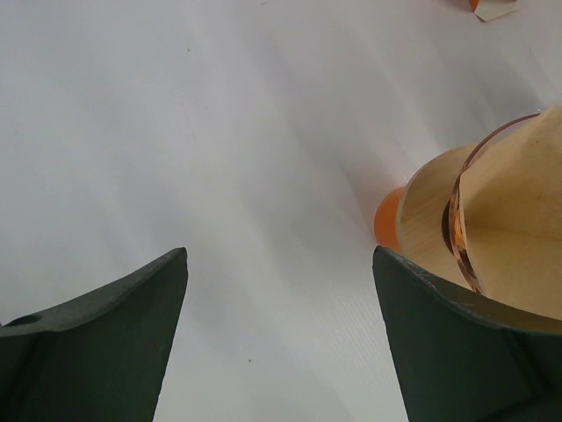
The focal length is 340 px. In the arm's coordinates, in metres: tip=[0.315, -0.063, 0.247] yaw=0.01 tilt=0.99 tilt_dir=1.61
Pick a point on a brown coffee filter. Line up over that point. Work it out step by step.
Brown coffee filter: at (512, 188)
Going straight down, the gripper lands at: (292, 253)
Gap right in the picture ≈ 0.145 m
Gap up in the picture ≈ 0.040 m
Picture right, in the arm's axes = (cos(yaw), sin(yaw)) = (cos(0.01), sin(0.01)) = (1.000, 0.010)
Picture up, in the arm's axes = (-sin(yaw), cos(yaw)) = (-0.010, 1.000)
Move = gap right · picture right + gap up · picture up = 0.145 · (1.000, 0.010) + 0.040 · (-0.010, 1.000) = (0.145, 0.041) m
Target = tip + move = (0.315, -0.063) + (0.145, 0.041) = (0.460, -0.022) m
Distance to move = √(0.145² + 0.041²) = 0.151 m
Lined up before the move (within 0.02 m)? 0.151 ≥ 0.02, so no
